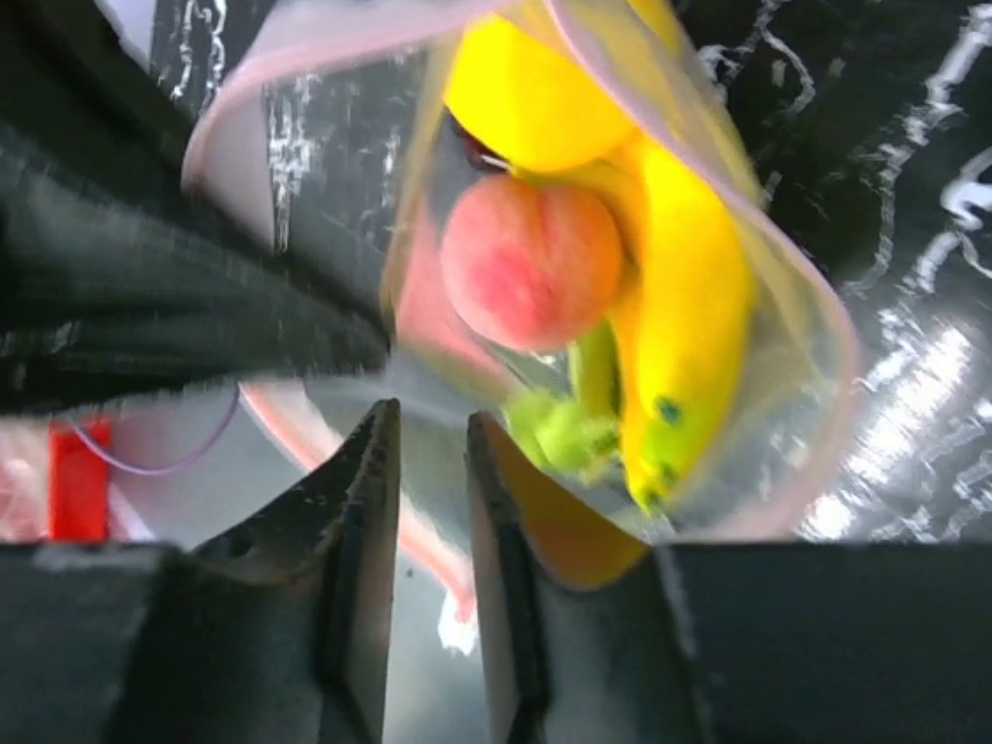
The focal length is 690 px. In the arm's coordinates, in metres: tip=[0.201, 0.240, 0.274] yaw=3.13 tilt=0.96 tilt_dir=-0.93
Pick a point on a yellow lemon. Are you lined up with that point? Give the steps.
Yellow lemon: at (534, 92)
Going straight down, the gripper lands at: (651, 342)
Error right in the image ≈ -0.031 m
Error up in the image ≈ 0.082 m
Image right, in the arm's axes = (cos(yaw), sin(yaw)) = (cos(3.13), sin(3.13)) = (-1.000, 0.012)
Image up, in the arm's axes = (-sin(yaw), cos(yaw)) = (-0.012, -1.000)
Move = error right × image right + error up × image up = -0.031 × (-1.000, 0.012) + 0.082 × (-0.012, -1.000) = (0.030, -0.082) m
New position = tip + move = (0.201, 0.240) + (0.030, -0.082) = (0.231, 0.158) m
Distance to move = √(0.030² + (-0.082)²) = 0.087 m
Lined up (within 0.02 m)? 0.087 ≥ 0.02, so no
